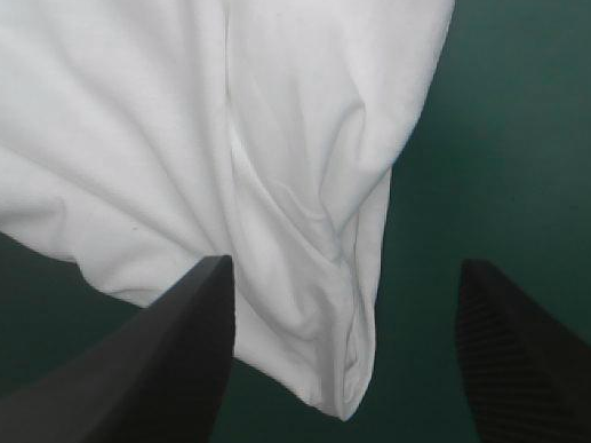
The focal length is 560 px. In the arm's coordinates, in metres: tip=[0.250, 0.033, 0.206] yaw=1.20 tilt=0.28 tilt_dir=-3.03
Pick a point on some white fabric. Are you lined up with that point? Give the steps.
White fabric: pixel (205, 72)
Spot straight below the gripper: (379, 193)
Error right in the image ≈ -0.071 m
Error up in the image ≈ 0.050 m
Image right, in the arm's axes = (cos(yaw), sin(yaw)) = (cos(1.20), sin(1.20)) = (0.362, 0.932)
Image up, in the arm's axes = (-sin(yaw), cos(yaw)) = (-0.932, 0.362)
Move = error right × image right + error up × image up = -0.071 × (0.362, 0.932) + 0.050 × (-0.932, 0.362) = (-0.072, -0.048) m
Goal = tip + move = (0.250, 0.033) + (-0.072, -0.048) = (0.178, -0.015) m
Distance to move = √((-0.072)² + (-0.048)²) = 0.087 m
Lined up (within 0.02 m)? 0.087 ≥ 0.02, so no
